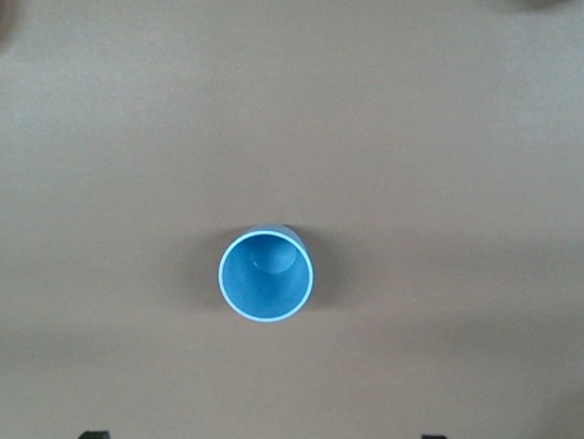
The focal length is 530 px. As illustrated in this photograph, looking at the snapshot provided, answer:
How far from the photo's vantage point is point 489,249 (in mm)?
529

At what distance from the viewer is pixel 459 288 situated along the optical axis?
53.6cm

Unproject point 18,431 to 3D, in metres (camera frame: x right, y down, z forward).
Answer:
(-0.306, 0.237, 0.575)

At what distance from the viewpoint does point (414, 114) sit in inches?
20.10

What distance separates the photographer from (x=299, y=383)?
1.831 ft

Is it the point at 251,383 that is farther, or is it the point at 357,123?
the point at 251,383

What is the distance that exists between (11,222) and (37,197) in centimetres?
3.8

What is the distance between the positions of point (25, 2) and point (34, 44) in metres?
0.037

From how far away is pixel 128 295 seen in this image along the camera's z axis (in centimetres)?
54.6

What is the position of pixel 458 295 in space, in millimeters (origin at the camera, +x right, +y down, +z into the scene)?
(173, 79, 538)

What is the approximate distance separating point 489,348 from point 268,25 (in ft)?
1.299

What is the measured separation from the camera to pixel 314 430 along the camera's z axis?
1.859 feet

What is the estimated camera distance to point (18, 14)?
50.6cm

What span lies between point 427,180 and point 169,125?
257 millimetres

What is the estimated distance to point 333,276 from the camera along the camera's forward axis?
538 mm

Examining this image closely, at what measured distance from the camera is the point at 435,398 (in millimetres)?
557

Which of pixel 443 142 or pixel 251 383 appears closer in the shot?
pixel 443 142

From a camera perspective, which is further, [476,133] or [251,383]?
[251,383]

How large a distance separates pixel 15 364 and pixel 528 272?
0.554 meters

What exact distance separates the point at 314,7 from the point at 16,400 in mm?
514

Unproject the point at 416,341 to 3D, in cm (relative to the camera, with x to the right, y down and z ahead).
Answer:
(13.2, 13.0, 54.7)
